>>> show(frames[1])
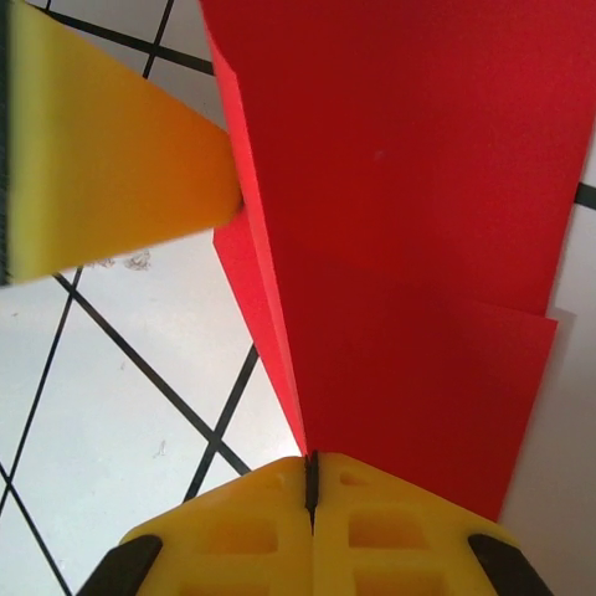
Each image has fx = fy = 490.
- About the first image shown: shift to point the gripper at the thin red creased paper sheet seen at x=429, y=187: 2.4 cm right; 4.8 cm up
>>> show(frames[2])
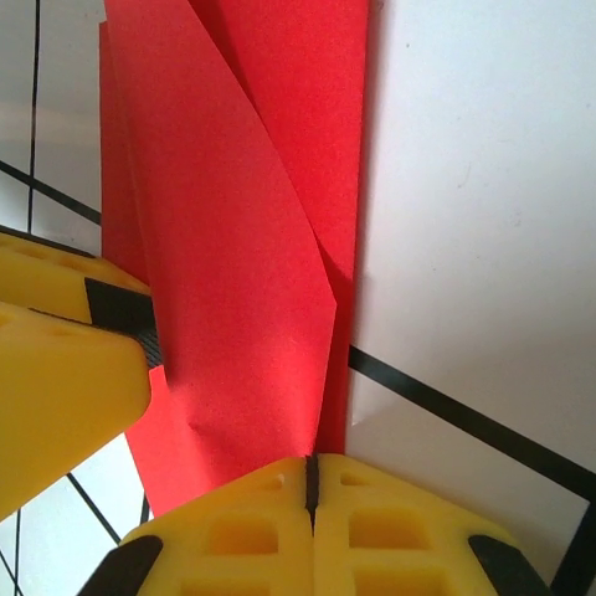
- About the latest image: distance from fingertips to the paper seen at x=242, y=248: 4.8 cm
